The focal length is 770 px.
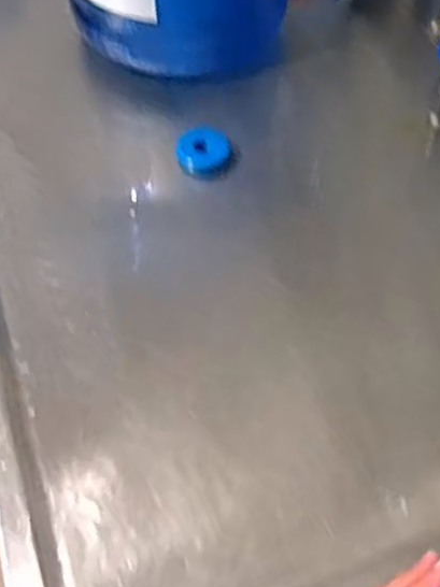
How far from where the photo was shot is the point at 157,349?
2.246ft

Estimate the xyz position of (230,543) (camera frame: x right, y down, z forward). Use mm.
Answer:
(9, 185, 579)

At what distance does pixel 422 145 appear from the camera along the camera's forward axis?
0.882 metres

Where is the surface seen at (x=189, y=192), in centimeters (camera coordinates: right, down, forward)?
(-3.0, -10.3, 78.1)

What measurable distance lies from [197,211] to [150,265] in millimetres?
79

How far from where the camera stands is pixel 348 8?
987mm

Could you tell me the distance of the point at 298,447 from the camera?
626 mm

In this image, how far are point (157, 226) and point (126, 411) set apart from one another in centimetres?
20.0

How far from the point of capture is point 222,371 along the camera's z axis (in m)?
0.672

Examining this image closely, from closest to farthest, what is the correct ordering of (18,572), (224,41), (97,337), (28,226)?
(18,572)
(97,337)
(28,226)
(224,41)

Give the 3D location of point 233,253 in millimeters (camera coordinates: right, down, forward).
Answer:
(14, -39, 739)

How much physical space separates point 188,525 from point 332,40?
26.69 inches

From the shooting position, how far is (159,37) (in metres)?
0.820

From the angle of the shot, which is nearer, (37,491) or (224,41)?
(37,491)

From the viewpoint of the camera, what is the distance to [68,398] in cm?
64.5

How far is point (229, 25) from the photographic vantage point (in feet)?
2.751

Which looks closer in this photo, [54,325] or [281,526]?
[281,526]

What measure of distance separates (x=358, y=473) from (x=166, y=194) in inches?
13.49

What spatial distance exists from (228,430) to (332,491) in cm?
9.9

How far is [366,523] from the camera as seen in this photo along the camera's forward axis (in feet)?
1.908

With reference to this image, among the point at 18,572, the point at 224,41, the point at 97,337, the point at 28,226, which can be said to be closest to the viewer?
the point at 18,572

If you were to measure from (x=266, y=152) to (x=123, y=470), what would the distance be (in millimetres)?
365
